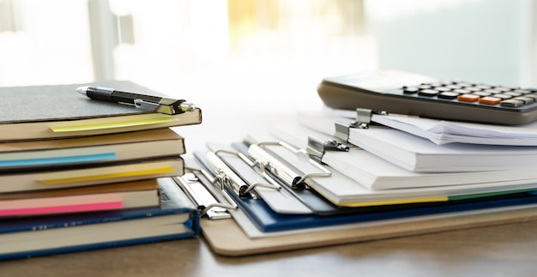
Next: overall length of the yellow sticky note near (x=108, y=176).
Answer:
In the real world, the longest dimension of the yellow sticky note near (x=108, y=176) is about 0.076m.
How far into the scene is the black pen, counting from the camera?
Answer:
The black pen lies at roughly 0.606m from the camera.
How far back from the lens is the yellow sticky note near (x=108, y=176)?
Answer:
From the lens, the yellow sticky note near (x=108, y=176) is about 0.571m away.
